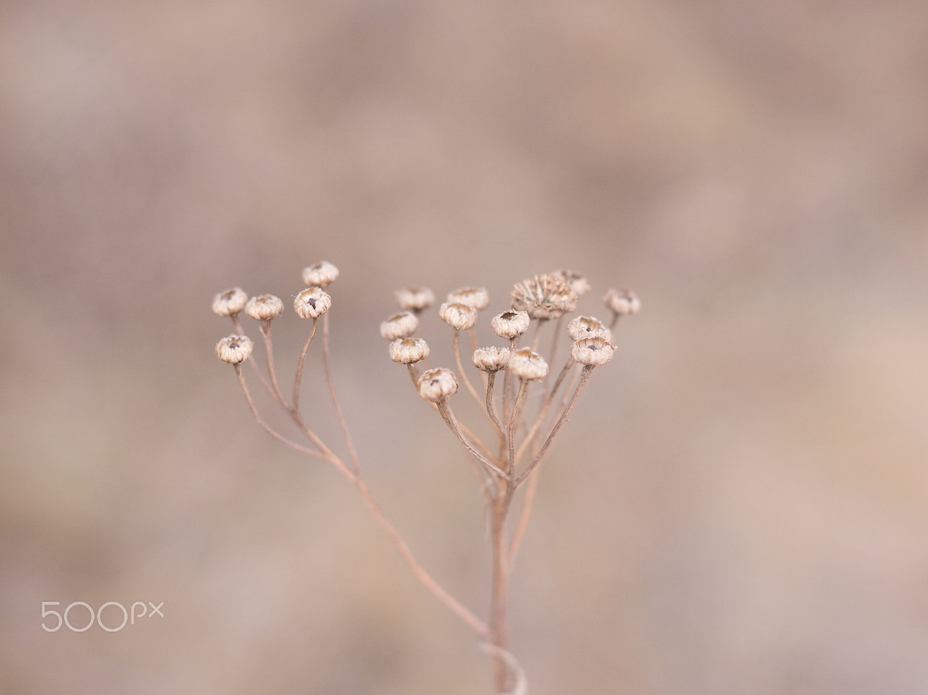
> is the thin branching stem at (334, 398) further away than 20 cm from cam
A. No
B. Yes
A
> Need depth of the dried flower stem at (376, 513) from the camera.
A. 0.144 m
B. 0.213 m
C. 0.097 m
A
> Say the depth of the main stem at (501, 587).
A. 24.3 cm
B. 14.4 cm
B
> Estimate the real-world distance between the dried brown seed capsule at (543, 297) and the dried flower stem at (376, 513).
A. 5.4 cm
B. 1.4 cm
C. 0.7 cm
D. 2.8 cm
A
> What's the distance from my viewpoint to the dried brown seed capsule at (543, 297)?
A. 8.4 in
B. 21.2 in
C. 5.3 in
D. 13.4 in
C
